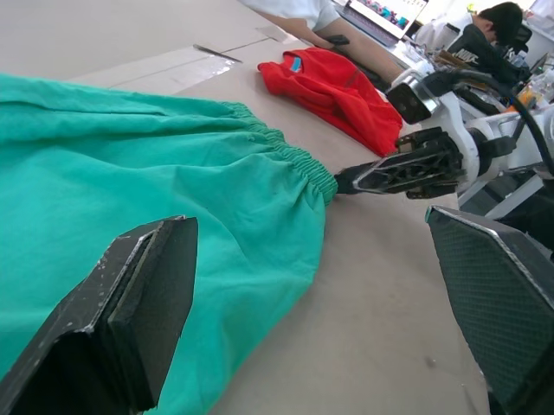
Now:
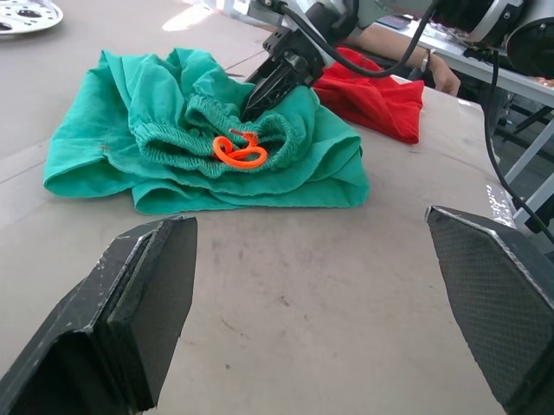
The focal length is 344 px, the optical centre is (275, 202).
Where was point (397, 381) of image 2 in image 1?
[356, 375]
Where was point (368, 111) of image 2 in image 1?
[355, 122]
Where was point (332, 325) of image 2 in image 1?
[304, 317]
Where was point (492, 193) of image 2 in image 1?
hidden
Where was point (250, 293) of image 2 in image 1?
hidden
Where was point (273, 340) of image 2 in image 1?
hidden
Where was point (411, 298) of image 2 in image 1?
[375, 303]
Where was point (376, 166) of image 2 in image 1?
hidden
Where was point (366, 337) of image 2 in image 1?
[333, 332]
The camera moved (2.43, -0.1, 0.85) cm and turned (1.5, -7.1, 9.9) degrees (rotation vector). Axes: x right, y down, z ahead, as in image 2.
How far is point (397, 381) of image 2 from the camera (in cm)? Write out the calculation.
Same point in image 1: (356, 375)
Lens distortion: small
With the camera's turn undone = (356, 375) rotated by (-1.5, 7.1, -9.9) degrees = (435, 373)
Disparity in x = 435 − 397 = 38 px
Pixels from centre = 435 − 275 = 160 px
Depth = (focal length × move right − pixels from centre × move ahead) / disparity = (344 × 2.43 − 160 × 0.85) / 38 = (835.92 − 136) / 38 = 699.92 / 38 = 18.4 cm
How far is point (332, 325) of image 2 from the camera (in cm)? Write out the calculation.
Same point in image 1: (304, 317)
Lens distortion: small
With the camera's turn undone = (304, 317) rotated by (-1.5, 7.1, -9.9) degrees = (369, 319)
Disparity in x = 369 − 332 = 37 px
Pixels from centre = 369 − 275 = 94 px
Depth = (focal length × move right − pixels from centre × move ahead) / disparity = (344 × 2.43 − 94 × 0.85) / 37 = (835.92 − 79.9) / 37 = 756.02 / 37 = 20.4 cm
